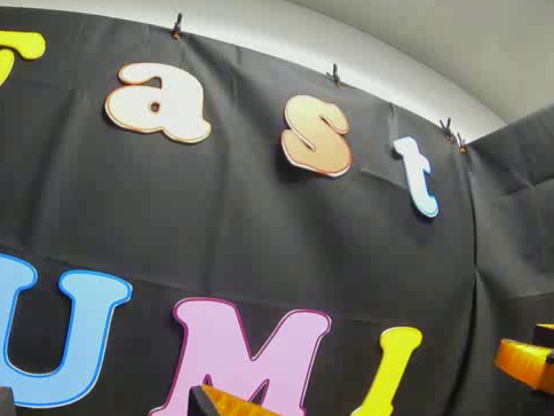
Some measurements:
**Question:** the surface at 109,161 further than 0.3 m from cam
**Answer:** yep

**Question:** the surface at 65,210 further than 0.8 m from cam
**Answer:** nope

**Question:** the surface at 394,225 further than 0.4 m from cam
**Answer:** yep

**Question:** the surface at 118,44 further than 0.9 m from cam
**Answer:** nope

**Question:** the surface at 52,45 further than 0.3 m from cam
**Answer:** yep

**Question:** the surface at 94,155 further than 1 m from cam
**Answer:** nope

